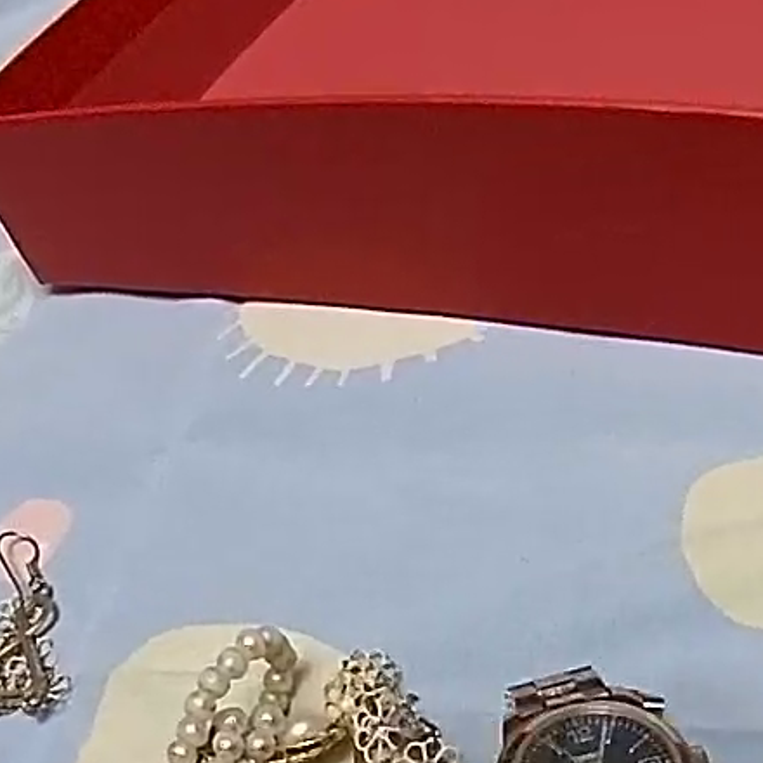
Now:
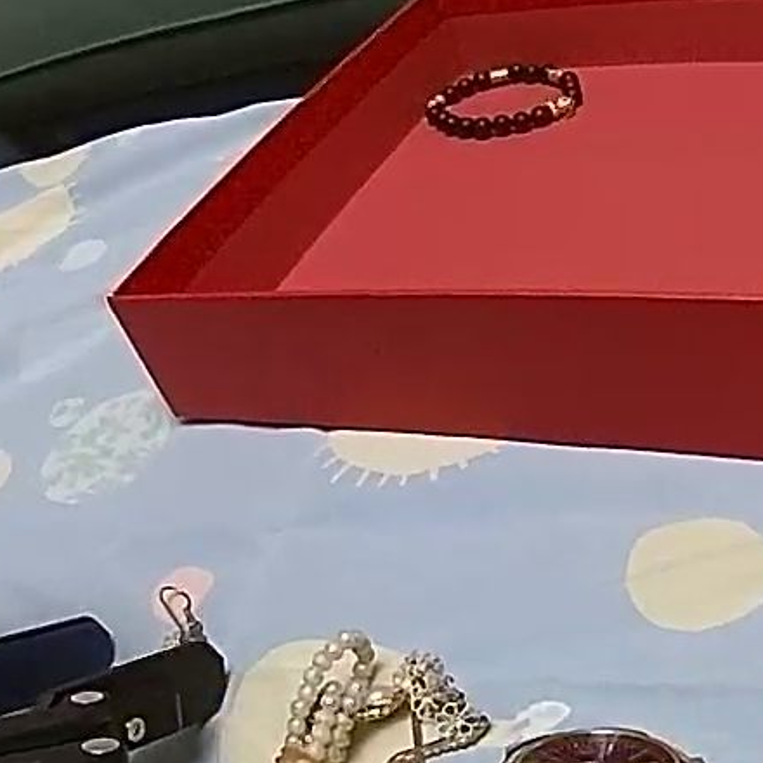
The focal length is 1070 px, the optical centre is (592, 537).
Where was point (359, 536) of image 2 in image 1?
[277, 461]
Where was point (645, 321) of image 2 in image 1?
[731, 155]
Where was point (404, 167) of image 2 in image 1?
out of view
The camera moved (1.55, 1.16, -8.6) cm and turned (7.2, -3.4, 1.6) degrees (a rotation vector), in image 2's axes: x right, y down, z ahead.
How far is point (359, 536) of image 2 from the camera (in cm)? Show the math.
Same point in image 1: (277, 461)
Lens distortion: too large to triangulate
Depth by eye: about 27.2 cm
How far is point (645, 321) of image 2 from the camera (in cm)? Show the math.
Same point in image 1: (731, 155)
Lens distortion: too large to triangulate
Depth by eye: about 23.6 cm
